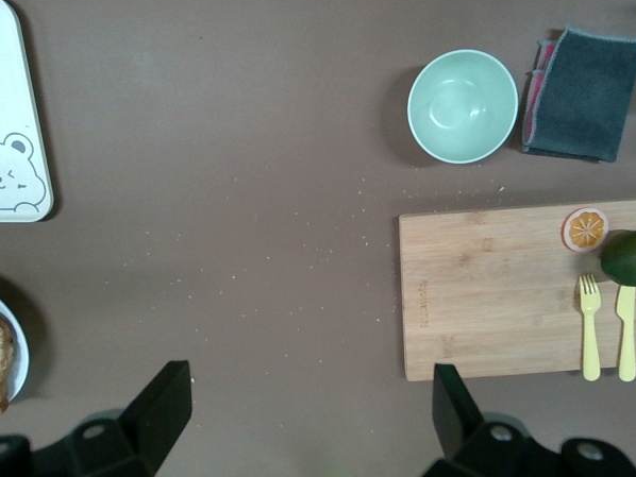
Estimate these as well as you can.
**Is the cutting board at (490, 293) leftward or rightward of the gripper?
(A) left
(B) right**
(B)

**Give the along-axis distance from the fingertip plane to the cutting board at (490, 293).
(A) 14.4 in
(B) 23.5 in
(C) 38.2 in
(D) 62.3 in**
(A)

